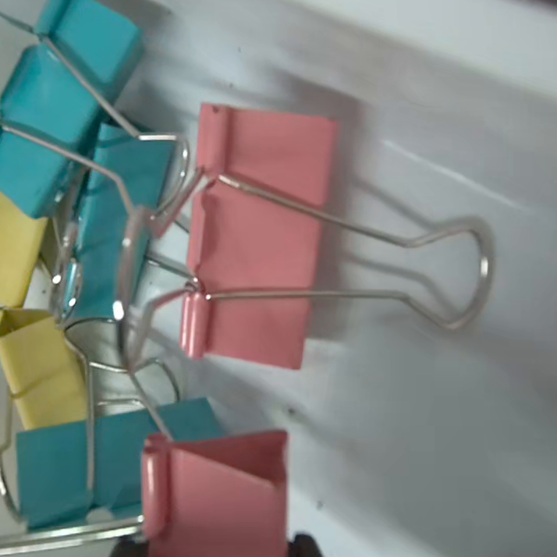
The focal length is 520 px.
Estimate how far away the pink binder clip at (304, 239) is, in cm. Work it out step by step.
True span ≈ 4.7 cm
Edge pixels: (302, 359), (307, 116)
Span in pixels = √((307 − 302)² + (359 − 116)²) = 243 px
Depth = focal length × true span ÷ span in pixels = 520 × 4.7 ÷ 243 = 10.1 cm
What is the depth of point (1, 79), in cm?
14.0
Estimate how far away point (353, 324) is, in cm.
12.0
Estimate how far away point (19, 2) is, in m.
0.128
